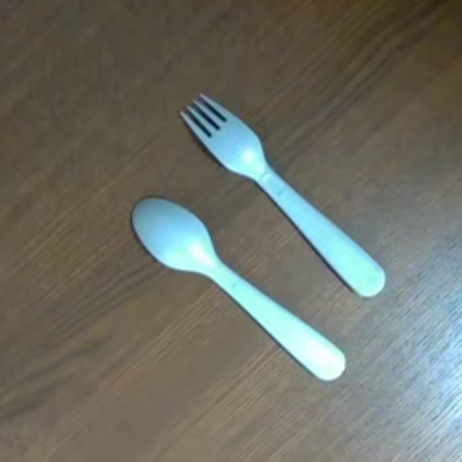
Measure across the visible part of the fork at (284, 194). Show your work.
Actual size ≈ 15.8 cm
Endpoints: (193, 103), (378, 289)
Size in pixels = √((378 - 193)² + (289 - 103)²) = 262 px
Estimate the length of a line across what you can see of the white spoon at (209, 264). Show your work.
Actual size ≈ 16.0 cm
Endpoints: (136, 206), (341, 370)
Size in pixels = √((341 - 136)² + (370 - 206)²) = 263 px
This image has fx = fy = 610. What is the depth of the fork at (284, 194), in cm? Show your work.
Depth = focal length · actual size / size in pixels = 610 · 15.8 / 262 = 36.8 cm
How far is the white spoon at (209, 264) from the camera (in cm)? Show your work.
Depth = focal length · actual size / size in pixels = 610 · 16.0 / 263 = 37.1 cm
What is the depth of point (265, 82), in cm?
35.9
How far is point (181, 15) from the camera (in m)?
0.350
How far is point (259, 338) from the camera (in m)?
0.374
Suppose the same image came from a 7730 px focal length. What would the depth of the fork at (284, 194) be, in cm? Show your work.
Depth = focal length · actual size / size in pixels = 7730 · 15.8 / 262 = 466.2 cm
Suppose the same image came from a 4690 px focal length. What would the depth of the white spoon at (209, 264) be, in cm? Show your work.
Depth = focal length · actual size / size in pixels = 4690 · 16.0 / 263 = 285.3 cm
